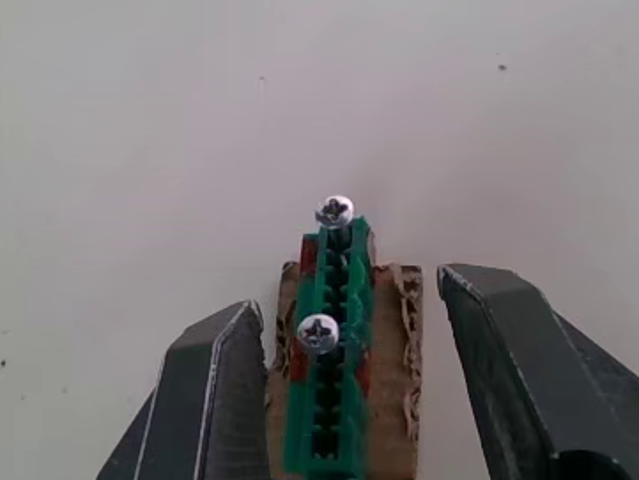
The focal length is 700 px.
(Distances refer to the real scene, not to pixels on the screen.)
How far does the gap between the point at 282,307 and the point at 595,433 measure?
0.074 m

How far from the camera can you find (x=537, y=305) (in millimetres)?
79

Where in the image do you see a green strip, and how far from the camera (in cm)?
[328, 369], 11.0 cm

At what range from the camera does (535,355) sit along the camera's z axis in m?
0.071

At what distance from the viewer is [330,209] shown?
116 mm

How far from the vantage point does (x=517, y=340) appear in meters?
0.073

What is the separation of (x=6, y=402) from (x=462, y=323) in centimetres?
9.2

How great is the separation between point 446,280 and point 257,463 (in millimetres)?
37

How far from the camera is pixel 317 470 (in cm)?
10.6

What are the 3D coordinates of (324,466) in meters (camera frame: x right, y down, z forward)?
(0.001, 0.035, 0.105)

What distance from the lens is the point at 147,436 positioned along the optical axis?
6.9 centimetres

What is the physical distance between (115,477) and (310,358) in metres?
0.048

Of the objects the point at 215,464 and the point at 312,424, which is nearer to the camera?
the point at 215,464

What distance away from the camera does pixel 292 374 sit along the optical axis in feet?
0.369

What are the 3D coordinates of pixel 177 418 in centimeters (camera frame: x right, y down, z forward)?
(-1.4, 1.8, 7.0)

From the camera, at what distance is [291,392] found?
11.2cm
